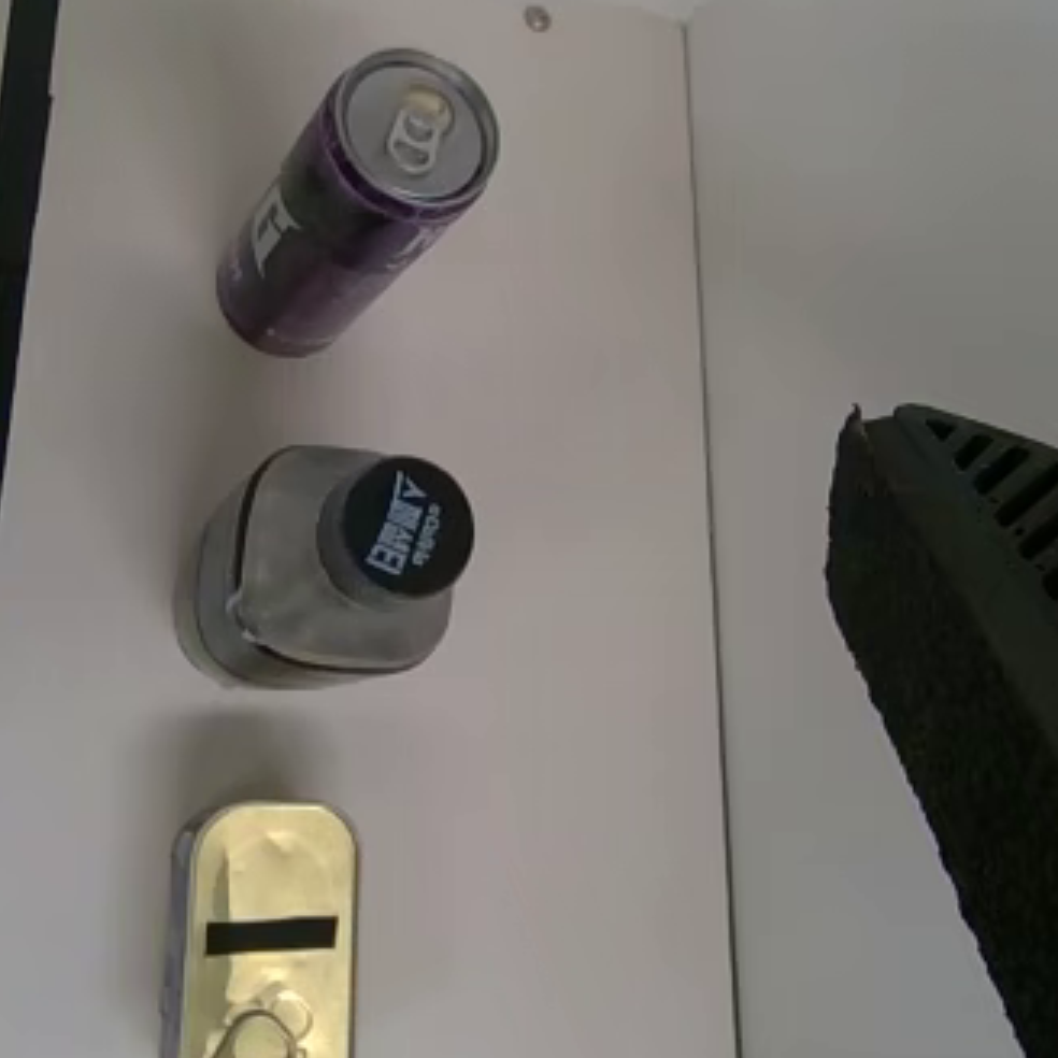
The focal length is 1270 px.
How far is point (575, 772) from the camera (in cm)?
51.4
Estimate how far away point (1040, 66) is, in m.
0.435
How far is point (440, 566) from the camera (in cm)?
33.8
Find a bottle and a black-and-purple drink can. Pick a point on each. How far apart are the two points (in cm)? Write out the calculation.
Bottle: pixel (327, 569), depth ≈ 33.8 cm
Black-and-purple drink can: pixel (398, 149), depth ≈ 38.9 cm
Gap across the image ≈ 12.1 cm
Depth gap = 38.9 - 33.8 = 5.1 cm
Straight-line distance = √(gap across the image² + depth gap²) = √(12.1² + 5.1²) = 13.1 cm
